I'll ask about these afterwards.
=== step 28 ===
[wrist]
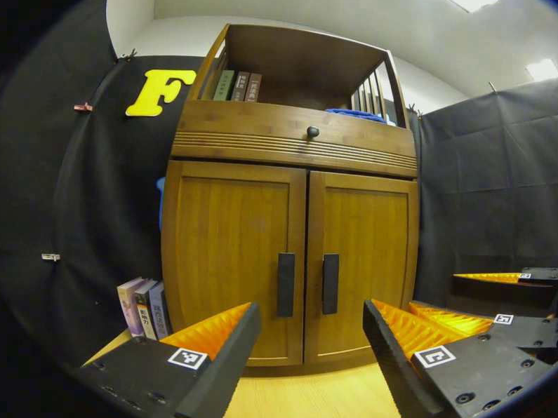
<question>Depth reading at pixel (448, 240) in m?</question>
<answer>0.991 metres</answer>
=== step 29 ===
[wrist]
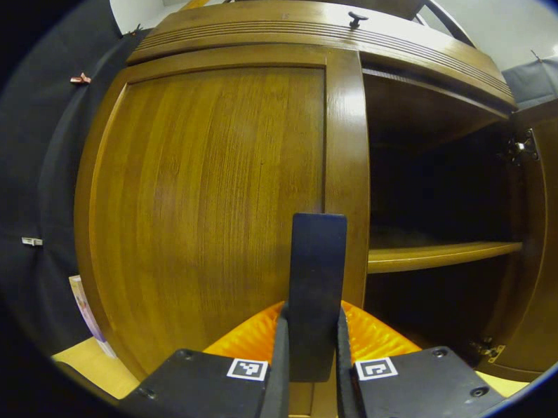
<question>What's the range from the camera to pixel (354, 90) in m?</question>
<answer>0.162 metres</answer>
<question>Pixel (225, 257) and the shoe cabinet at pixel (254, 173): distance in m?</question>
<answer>0.076 metres</answer>
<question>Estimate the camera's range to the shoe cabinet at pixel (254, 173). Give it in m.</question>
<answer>0.167 metres</answer>
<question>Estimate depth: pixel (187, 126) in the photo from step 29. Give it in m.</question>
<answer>0.171 metres</answer>
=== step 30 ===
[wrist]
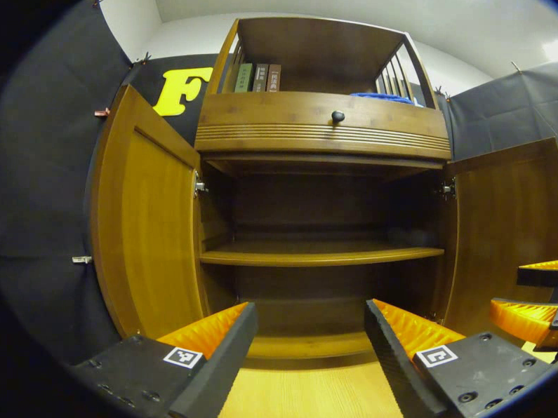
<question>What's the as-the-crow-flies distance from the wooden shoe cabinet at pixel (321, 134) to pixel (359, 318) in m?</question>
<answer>0.635 metres</answer>
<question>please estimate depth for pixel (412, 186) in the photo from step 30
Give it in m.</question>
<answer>0.585 metres</answer>
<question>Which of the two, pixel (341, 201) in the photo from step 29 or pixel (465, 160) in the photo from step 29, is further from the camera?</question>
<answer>pixel (465, 160) in the photo from step 29</answer>
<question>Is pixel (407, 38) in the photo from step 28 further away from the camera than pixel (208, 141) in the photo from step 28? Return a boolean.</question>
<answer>true</answer>
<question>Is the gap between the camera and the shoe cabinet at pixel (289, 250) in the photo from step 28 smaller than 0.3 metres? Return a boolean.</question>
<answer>false</answer>
